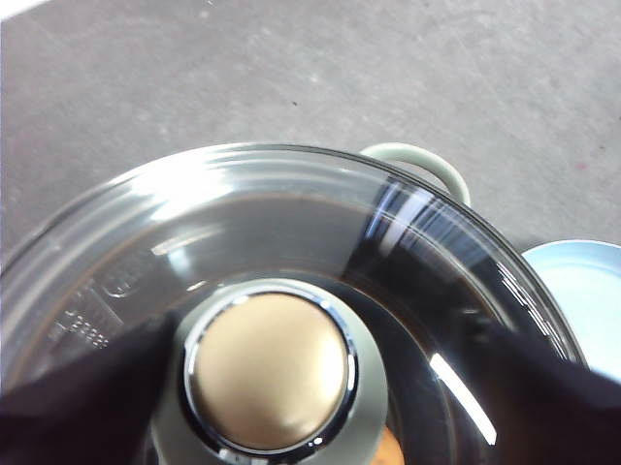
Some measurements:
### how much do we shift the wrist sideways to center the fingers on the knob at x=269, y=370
Just about 1.2 centimetres to the left.

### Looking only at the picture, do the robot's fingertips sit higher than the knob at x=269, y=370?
Yes.

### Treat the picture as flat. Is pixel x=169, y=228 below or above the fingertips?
Pixel x=169, y=228 appears above the fingertips in the picture.

